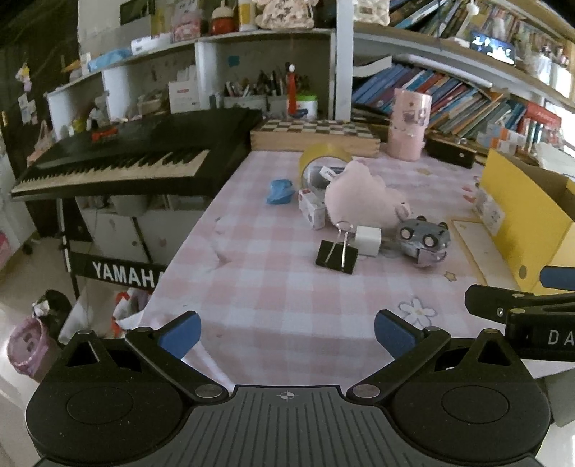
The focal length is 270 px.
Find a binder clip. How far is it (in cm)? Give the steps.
Position in the image: (338, 257)
Opposite edges: (322, 240), (358, 251)
Apparent size = sqrt((358 - 322)^2 + (251 - 240)^2) = 38 px
Real size ≈ 4.0 cm
Depth = focal length * real size / apparent size = 270 * 4.0 / 38 = 28.4 cm
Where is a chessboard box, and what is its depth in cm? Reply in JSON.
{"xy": [274, 135], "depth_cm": 54.8}
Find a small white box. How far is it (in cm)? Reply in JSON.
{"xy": [184, 95], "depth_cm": 71.7}
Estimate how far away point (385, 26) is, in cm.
47.0
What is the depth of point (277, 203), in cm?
38.3
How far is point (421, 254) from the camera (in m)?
0.266
